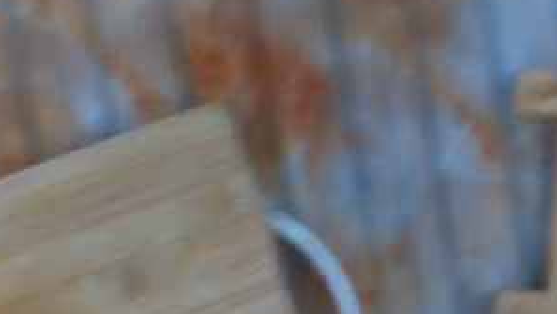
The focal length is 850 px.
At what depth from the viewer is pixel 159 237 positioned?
0.438 metres

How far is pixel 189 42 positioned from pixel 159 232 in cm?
9.9

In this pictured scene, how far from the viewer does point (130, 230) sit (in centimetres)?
43.9

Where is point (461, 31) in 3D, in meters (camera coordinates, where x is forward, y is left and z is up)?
(0.441, -0.096, 0.066)

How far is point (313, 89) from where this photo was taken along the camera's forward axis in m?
0.448

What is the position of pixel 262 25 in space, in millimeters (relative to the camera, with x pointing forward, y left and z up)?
(451, 8, 68)

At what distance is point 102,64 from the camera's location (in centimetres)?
45.9

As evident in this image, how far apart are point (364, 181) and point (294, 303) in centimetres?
7.4

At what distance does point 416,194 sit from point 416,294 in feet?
0.174

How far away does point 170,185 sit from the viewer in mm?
438

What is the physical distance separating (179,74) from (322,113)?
0.249 feet

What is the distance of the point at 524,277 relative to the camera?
436mm

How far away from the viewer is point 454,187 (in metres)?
0.440

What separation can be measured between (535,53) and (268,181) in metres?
0.156

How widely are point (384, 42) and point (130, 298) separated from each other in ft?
0.602

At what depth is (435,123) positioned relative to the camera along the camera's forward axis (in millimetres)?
442

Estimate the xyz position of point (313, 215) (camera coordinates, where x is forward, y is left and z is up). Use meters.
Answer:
(0.448, -0.018, -0.031)

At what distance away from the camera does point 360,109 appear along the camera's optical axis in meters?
0.446
